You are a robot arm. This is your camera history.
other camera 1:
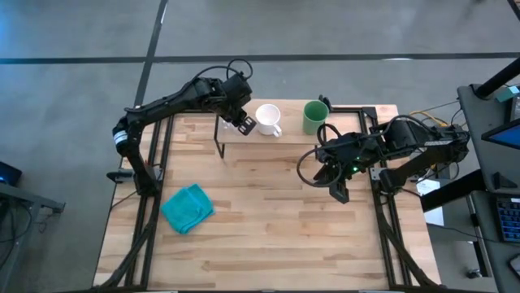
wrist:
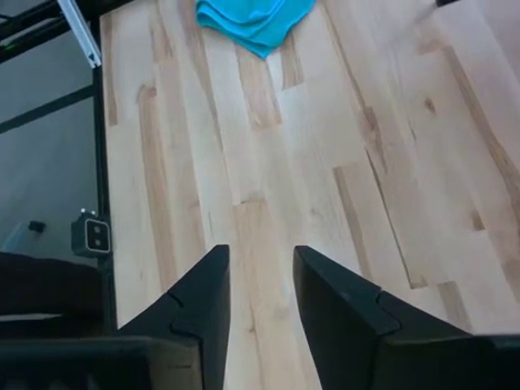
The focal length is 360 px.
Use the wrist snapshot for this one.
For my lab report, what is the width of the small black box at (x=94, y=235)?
About 49 mm.
